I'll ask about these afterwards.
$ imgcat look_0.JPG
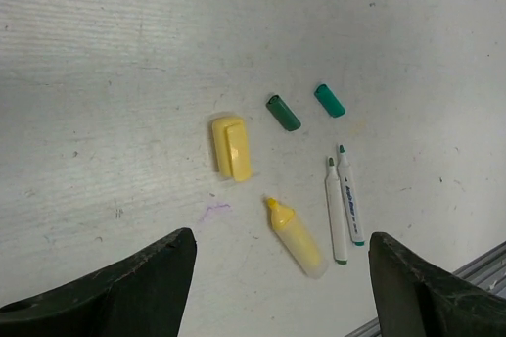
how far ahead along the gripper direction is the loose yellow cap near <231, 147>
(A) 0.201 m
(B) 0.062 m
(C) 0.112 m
(C)
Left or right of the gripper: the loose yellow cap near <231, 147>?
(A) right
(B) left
(B)
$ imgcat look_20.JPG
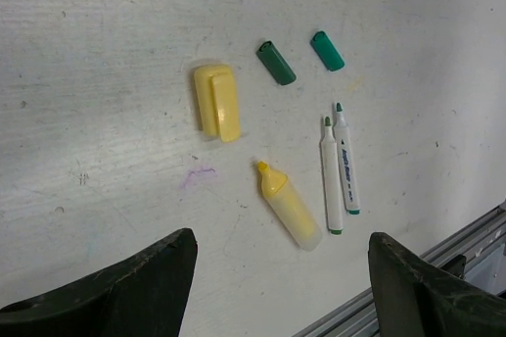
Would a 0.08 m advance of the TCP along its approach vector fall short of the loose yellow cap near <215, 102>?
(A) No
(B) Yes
(B)
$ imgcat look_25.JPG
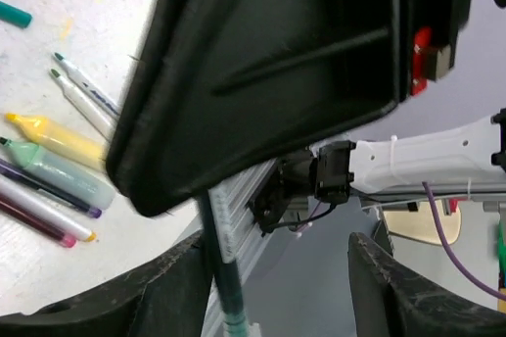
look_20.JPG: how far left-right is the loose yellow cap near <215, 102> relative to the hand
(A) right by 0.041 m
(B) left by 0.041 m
(B)
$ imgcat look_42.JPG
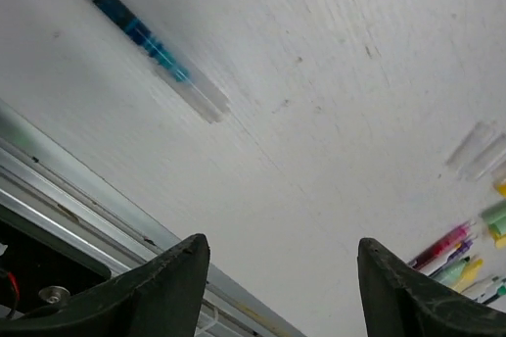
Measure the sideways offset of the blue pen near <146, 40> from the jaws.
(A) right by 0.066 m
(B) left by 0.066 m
(B)
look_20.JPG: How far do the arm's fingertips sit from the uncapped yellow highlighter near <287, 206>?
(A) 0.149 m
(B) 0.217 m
(A)
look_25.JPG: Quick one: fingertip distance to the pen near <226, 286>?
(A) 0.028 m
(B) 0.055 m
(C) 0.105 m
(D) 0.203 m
(A)
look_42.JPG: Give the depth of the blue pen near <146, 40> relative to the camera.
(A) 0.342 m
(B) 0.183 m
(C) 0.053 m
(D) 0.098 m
(B)
